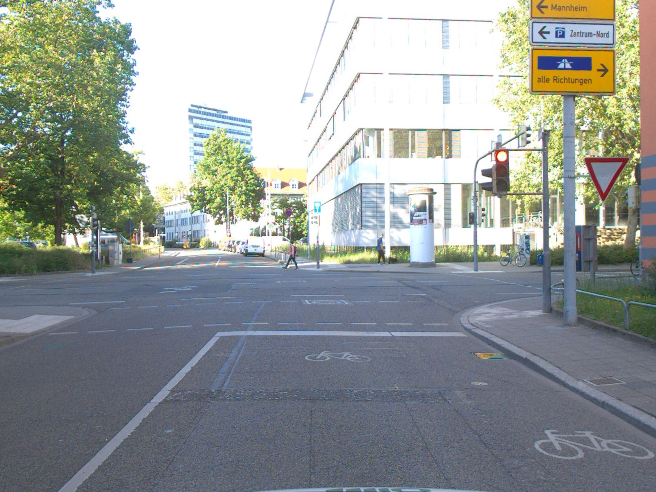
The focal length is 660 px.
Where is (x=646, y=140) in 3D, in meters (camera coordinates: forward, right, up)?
(16.94, 8.25, 2.60)

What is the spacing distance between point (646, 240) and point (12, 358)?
14906mm

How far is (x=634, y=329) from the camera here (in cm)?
977

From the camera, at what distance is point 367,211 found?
47103mm

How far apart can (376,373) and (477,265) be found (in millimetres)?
26638

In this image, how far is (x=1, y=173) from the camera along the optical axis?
34.5 metres

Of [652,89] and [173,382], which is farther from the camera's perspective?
[652,89]

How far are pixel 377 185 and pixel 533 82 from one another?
3647 cm

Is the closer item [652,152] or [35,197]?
[652,152]

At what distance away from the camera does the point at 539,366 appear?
28.0 ft

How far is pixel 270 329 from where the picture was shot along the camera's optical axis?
11.6 m

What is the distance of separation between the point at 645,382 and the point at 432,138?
4734cm

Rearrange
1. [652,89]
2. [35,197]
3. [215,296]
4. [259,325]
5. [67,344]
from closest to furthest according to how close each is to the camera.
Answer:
[67,344], [259,325], [652,89], [215,296], [35,197]

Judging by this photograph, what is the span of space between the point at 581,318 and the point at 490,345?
2081mm

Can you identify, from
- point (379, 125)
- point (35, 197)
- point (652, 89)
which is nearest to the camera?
point (652, 89)

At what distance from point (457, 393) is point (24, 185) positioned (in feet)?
141

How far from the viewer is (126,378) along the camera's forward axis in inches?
307

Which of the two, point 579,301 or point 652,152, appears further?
point 652,152

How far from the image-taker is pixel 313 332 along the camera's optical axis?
1140 centimetres

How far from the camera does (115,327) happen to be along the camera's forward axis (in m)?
13.1

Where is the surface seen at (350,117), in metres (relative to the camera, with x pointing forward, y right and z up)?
(50.72, 1.71, 9.44)

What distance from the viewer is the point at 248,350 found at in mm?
9482

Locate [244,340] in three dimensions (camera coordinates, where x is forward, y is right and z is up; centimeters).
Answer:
(1042, -130, -142)
